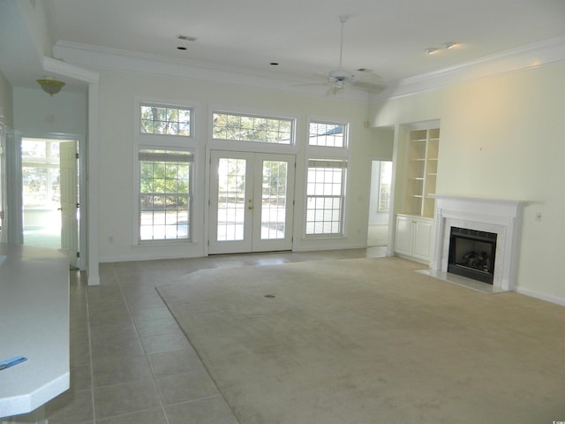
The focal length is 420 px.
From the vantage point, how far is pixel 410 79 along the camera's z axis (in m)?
7.40

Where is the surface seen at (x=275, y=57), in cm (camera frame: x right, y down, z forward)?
(-10, -238, 643)

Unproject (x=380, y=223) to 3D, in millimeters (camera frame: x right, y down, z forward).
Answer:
(3087, 346, 13031)

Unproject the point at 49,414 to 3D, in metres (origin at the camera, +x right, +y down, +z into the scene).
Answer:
(-1.42, 1.24, 2.54)

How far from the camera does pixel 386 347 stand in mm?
3658

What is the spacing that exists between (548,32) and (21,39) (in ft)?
18.2

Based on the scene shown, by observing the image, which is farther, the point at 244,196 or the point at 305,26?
the point at 244,196

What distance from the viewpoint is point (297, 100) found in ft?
25.8

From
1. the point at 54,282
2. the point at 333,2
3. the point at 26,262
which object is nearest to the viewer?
the point at 54,282

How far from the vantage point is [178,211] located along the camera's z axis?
7.14 m

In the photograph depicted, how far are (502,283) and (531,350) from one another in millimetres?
2257

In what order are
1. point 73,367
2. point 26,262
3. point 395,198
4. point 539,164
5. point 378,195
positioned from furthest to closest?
point 378,195 > point 395,198 > point 539,164 > point 73,367 > point 26,262

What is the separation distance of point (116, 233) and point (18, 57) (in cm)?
324

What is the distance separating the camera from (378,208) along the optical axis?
13008mm

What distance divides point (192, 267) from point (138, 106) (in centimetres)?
270

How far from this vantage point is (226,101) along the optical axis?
726cm

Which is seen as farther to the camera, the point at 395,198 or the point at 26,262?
the point at 395,198

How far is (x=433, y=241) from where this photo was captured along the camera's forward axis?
7008mm

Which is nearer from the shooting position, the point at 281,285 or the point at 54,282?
the point at 54,282

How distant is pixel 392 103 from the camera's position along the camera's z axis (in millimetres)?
7980

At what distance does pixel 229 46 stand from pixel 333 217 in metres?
4.08

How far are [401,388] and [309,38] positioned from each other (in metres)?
4.37

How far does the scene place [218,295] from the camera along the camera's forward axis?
504 cm
